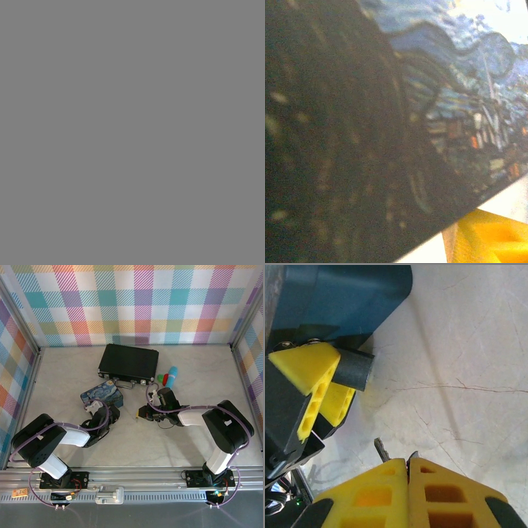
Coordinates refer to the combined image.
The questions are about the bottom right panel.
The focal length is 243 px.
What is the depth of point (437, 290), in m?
0.135
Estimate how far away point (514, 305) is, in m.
0.100
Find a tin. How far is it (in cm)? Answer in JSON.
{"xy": [345, 275], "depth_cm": 12.4}
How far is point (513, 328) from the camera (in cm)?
10.1
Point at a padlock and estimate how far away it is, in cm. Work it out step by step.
Pixel: (352, 368)
Opposite edges: (346, 386), (356, 350)
Apparent size = sqrt((356 - 346)^2 + (386 - 350)^2) = 37 px
True size: about 2.8 cm
Distance = focal length * true size / apparent size = 243 * 2.8 / 37 = 18.4 cm
